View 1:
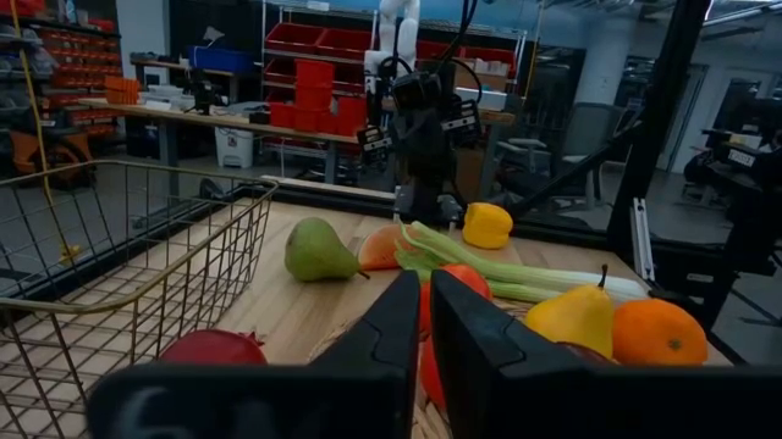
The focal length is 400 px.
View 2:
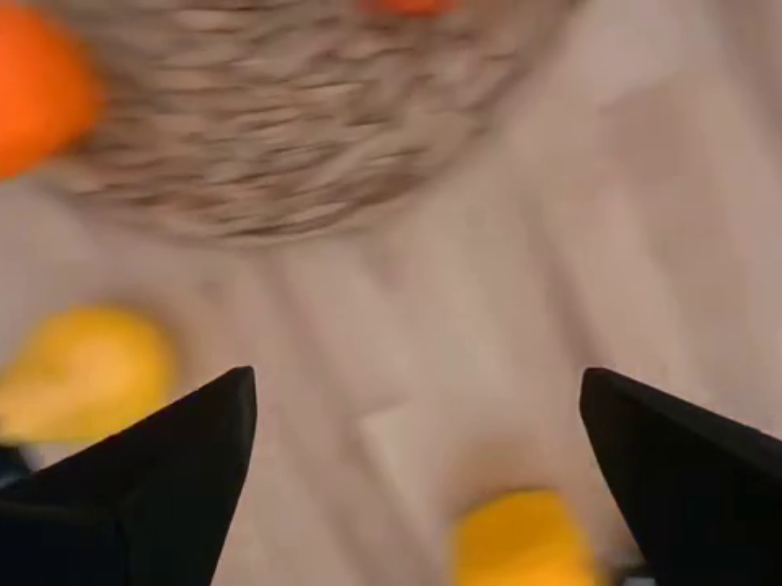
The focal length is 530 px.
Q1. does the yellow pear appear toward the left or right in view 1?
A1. Right

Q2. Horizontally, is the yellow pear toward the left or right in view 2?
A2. Left

